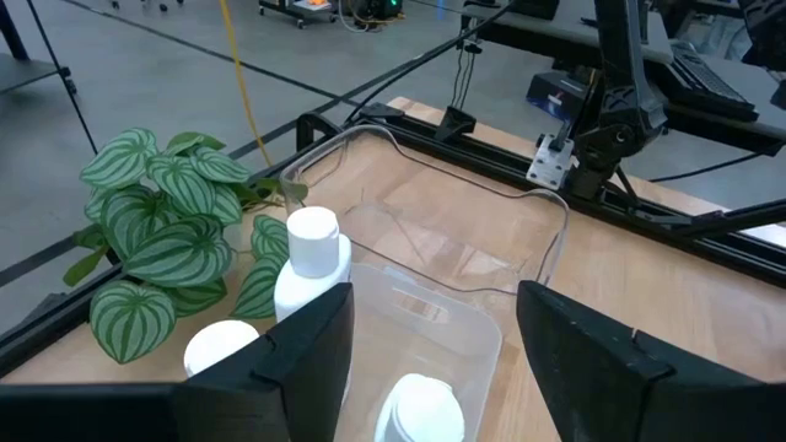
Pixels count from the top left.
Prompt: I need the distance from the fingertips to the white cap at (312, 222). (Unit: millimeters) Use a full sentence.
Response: The white cap at (312, 222) sits 112 millimetres from the gripper's fingertips.

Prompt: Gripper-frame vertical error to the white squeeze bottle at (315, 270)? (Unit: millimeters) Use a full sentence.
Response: In the gripper frame, the vertical correction needed to align with the white squeeze bottle at (315, 270) is 39 millimetres down.

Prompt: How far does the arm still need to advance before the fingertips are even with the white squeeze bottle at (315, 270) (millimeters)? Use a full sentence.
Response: Along the tool axis, the white squeeze bottle at (315, 270) sits beyond the tool tip by 93 millimetres.

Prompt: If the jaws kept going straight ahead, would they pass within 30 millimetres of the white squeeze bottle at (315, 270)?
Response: no

